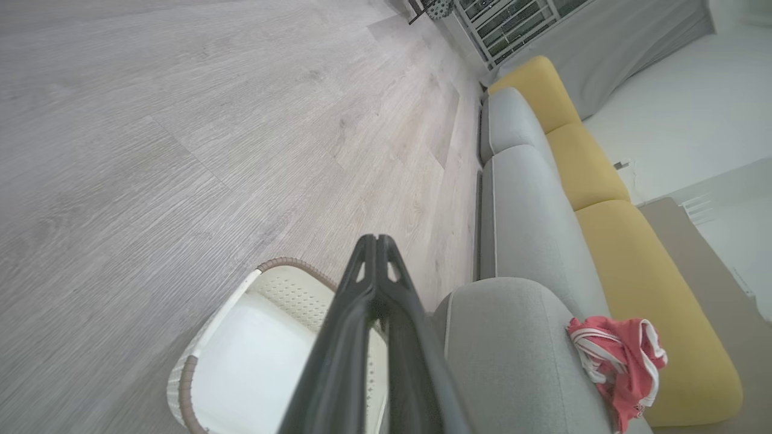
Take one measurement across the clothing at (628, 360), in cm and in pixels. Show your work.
True span ≈ 13.9 cm
Endpoints: (591, 379), (660, 344)
Span in the image = √((660 - 591)² + (379 - 344)²) = 77 px
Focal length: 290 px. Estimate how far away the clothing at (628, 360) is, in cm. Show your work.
Distance from the camera = focal length × true span / span in the image = 290 × 13.9 / 77 = 52.4 cm
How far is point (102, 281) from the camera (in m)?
0.372
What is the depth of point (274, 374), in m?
0.433
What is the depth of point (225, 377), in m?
0.385
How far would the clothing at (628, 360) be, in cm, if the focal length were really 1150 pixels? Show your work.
Distance from the camera = focal length × true span / span in the image = 1150 × 13.9 / 77 = 207.6 cm
